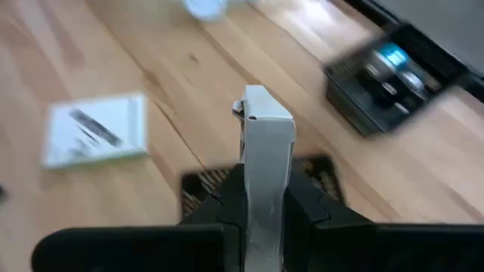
Say the depth of the white printed card. Answer in metres. Approx. 0.300 meters
What is the real-world size of the white printed card at its longest, in metres? Approx. 0.118 meters
